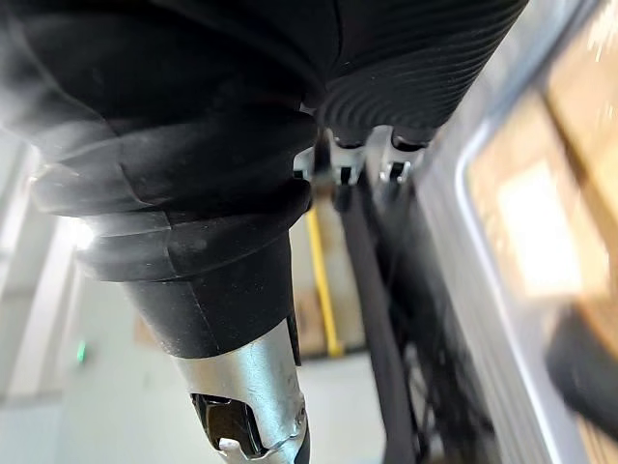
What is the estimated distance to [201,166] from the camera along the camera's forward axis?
51 mm

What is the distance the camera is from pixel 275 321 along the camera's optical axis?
8.0cm

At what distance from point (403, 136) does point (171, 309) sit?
0.11 m

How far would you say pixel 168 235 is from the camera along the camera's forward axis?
57 millimetres

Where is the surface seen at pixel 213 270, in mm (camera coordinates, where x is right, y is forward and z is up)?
(-19, 63, -5)

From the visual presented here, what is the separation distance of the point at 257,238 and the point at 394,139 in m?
0.10

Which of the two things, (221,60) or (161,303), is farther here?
(161,303)

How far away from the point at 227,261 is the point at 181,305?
15 millimetres

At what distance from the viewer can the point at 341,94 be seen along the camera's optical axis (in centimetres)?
7.5

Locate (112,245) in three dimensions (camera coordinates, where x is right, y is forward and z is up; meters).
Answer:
(-0.037, 0.058, 0.000)

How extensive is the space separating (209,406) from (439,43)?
105mm

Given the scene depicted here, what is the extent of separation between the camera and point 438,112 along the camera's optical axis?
0.297ft

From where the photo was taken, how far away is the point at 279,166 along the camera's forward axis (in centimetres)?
6.1

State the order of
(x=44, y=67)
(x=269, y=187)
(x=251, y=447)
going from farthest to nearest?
(x=251, y=447) > (x=269, y=187) > (x=44, y=67)

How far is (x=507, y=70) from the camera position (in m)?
0.26

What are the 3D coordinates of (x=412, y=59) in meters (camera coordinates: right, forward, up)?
(0.025, 0.065, 0.042)

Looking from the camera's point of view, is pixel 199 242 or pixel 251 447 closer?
pixel 199 242

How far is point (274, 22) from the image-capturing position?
4.4 cm

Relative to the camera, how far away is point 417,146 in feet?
0.44

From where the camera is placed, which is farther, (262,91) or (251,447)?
(251,447)

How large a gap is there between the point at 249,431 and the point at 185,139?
79mm

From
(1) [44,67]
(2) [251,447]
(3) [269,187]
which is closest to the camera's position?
(1) [44,67]
